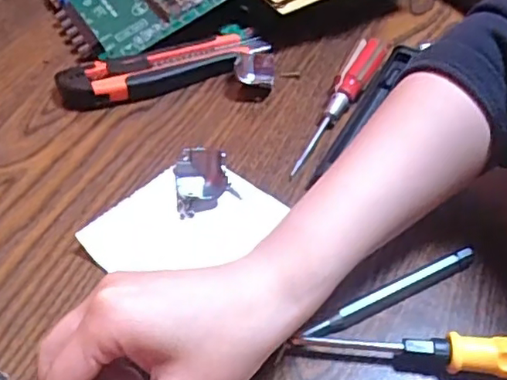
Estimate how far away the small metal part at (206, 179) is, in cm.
38.0
